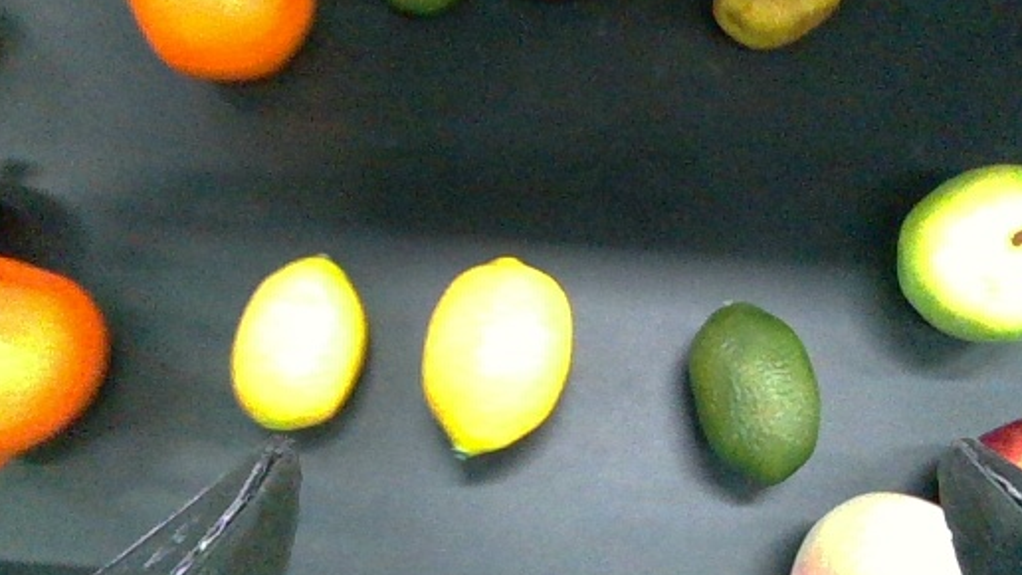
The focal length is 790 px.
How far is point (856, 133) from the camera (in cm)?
41.7
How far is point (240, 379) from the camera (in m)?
0.325
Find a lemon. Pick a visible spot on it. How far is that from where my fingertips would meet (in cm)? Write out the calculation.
Where the fingertips would meet: pixel (611, 468), depth: about 10.0 cm
Lemon: pixel (498, 332), depth: about 31.7 cm
Ahead = object depth - fingertip depth = 31.7 - 10.0 = 21.7 cm
Right of the fingertips: about -2.8 cm
Down from the fingertips: about -0.6 cm
Total distance = sqrt(ahead^2 + right^2 + down^2) = sqrt(21.7^2 + (-2.8)^2 + (-0.6)^2) = 21.9 cm
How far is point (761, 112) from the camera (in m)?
0.424
